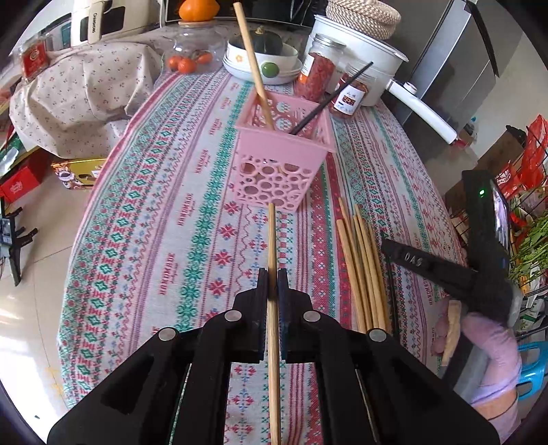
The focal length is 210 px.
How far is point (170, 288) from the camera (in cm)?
16.5
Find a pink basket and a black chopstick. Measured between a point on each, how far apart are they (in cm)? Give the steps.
Pink basket: pixel (276, 166), depth ≈ 17.1 cm
Black chopstick: pixel (322, 105), depth ≈ 17.7 cm
Gap in the image plane ≈ 7.9 cm
Depth gap = 17.7 − 17.1 = 0.6 cm
Distance = √(gap in the image plane² + depth gap²) = √(7.9² + 0.6²) = 7.9 cm
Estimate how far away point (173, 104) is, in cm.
28.4
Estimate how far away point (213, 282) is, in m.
0.178
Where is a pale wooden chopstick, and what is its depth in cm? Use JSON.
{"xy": [267, 118], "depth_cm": 17.7}
